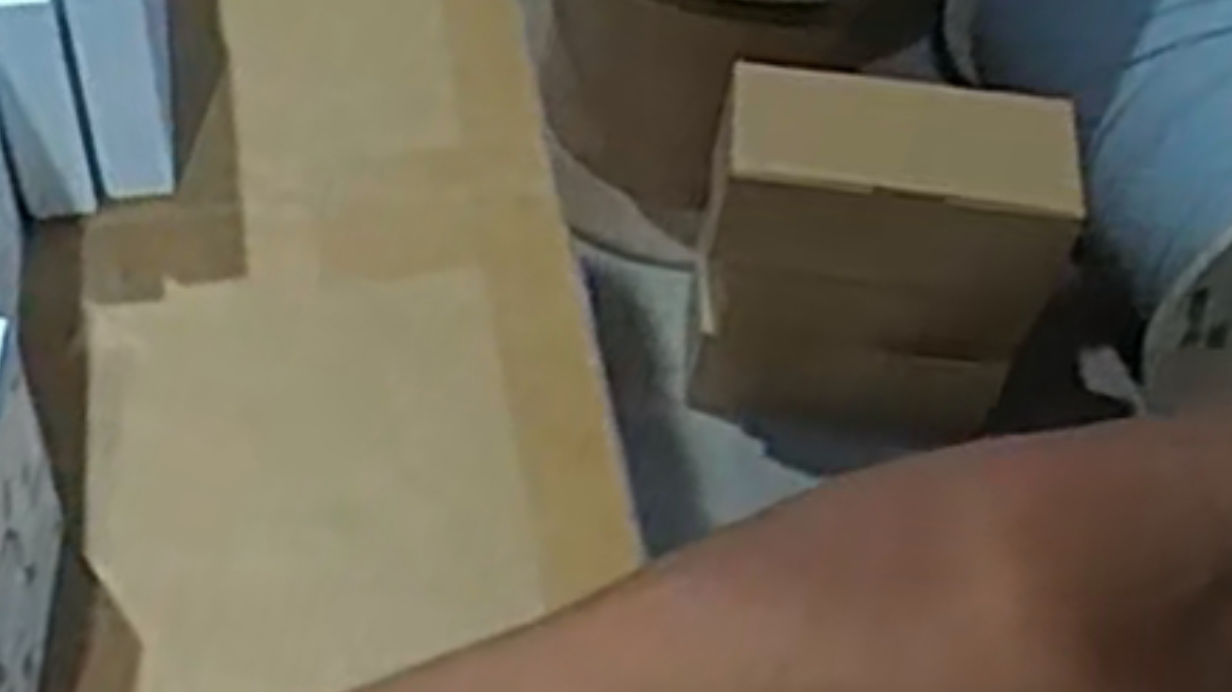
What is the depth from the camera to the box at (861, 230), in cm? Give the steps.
Opposite edges: (701, 227), (1067, 273)
True size across the line of sight ≈ 24.5 cm
Size in pixels = √((1067 − 701)² + (273 − 227)²) = 369 px
Focal length ≈ 1890 px
Distance from the camera = focal length × true size ÷ size in pixels = 1890 × 24.5 ÷ 369 = 125.5 cm
